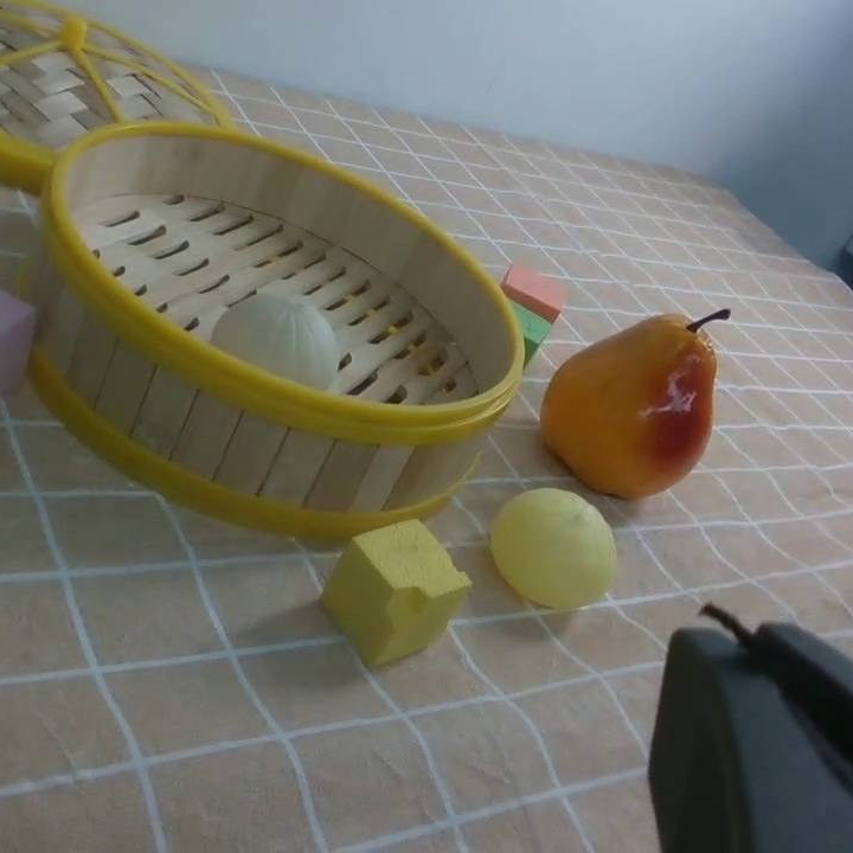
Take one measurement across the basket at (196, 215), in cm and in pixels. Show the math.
Real size ≈ 19.4 cm
Opposite edges: (42, 232), (482, 443)
Size in pixels = √((482 − 42)² + (443 − 232)²) = 488 px
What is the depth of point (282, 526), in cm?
41.6
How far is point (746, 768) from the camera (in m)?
0.089
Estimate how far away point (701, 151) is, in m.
1.125
